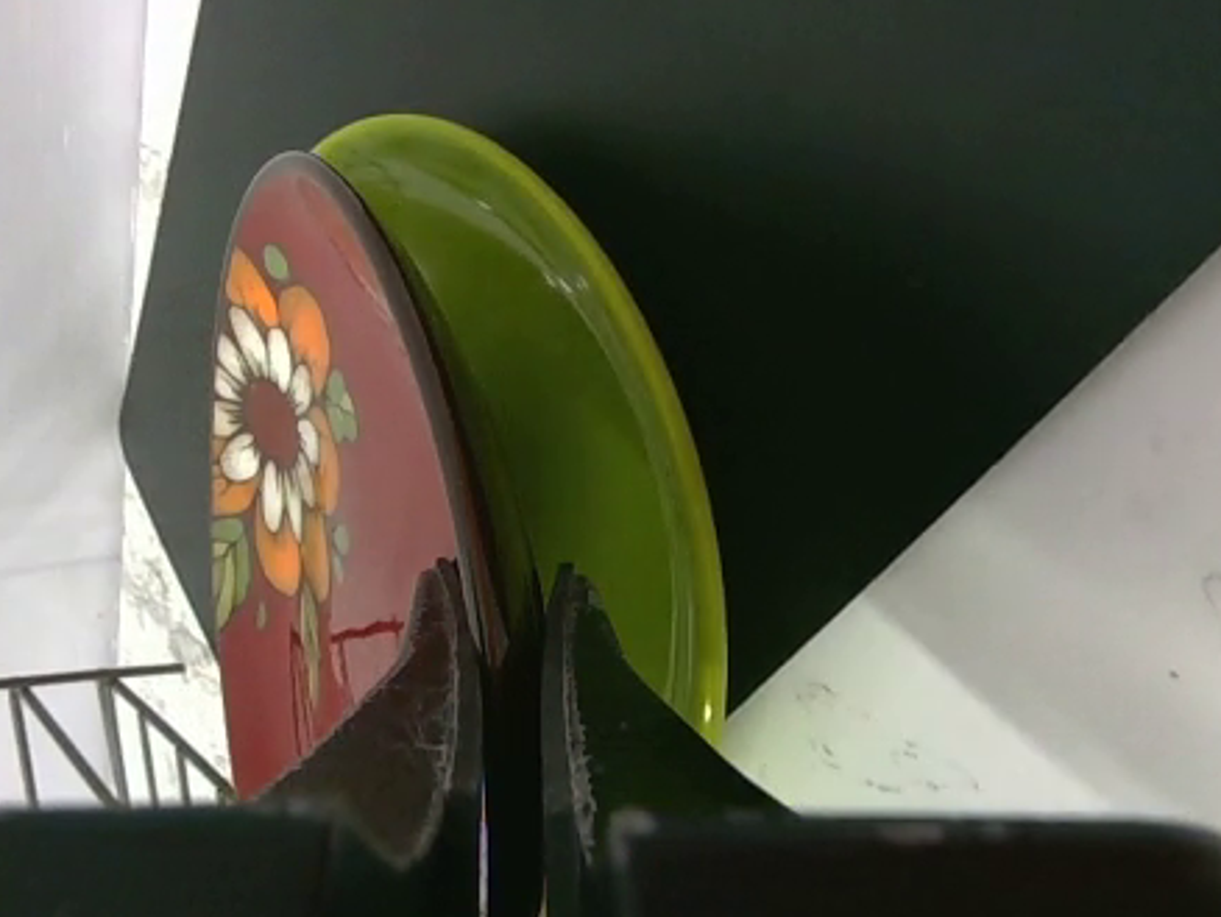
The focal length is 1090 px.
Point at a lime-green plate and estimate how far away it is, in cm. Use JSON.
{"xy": [572, 386], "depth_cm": 15.7}
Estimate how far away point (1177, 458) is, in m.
0.115
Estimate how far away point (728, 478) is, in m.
0.164
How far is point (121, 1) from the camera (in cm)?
29.8
